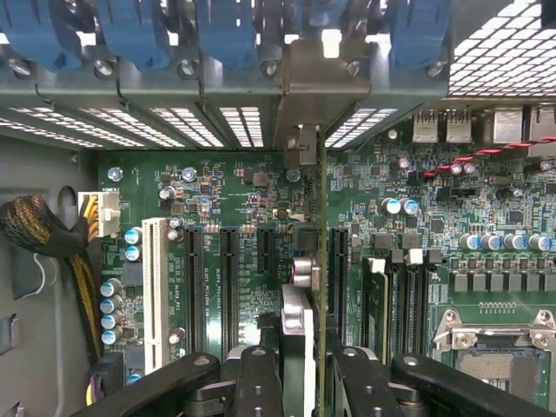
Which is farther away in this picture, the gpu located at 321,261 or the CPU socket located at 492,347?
I'd go with the CPU socket.
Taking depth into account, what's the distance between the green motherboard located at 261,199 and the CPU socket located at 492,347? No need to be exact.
approx 16 cm
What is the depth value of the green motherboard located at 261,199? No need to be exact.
19 cm, roughly.
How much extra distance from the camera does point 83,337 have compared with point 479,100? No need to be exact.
It's 3 cm deeper.
